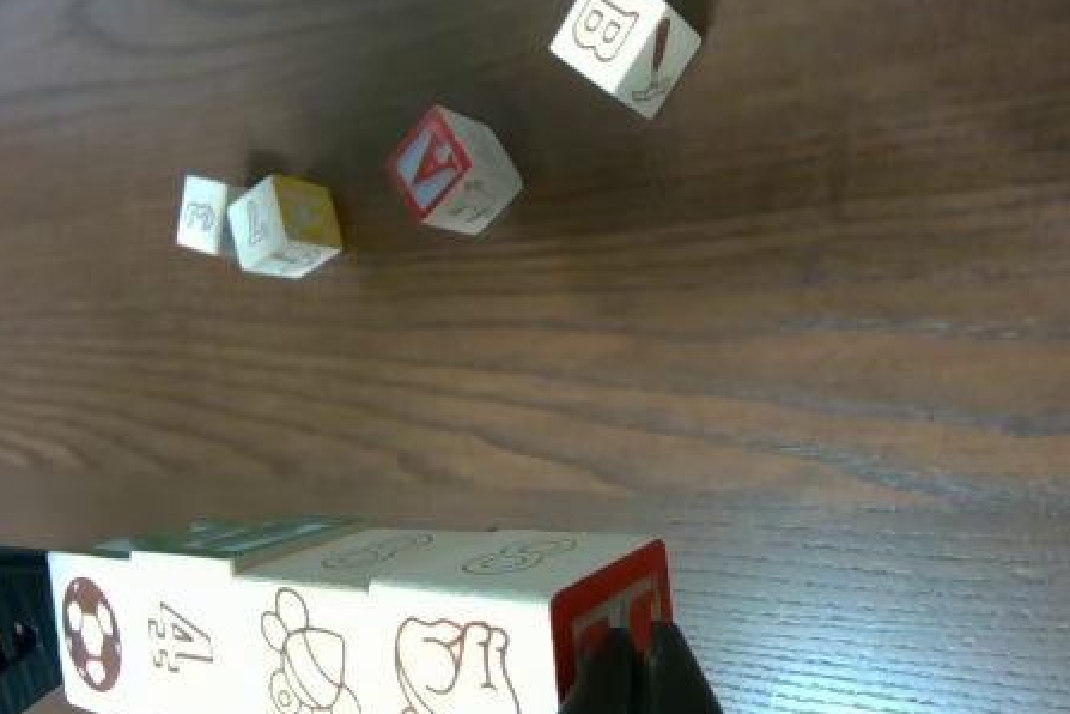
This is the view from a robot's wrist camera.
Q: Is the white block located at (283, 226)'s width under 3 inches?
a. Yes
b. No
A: a.
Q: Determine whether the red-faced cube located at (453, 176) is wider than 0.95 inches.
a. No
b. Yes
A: b.
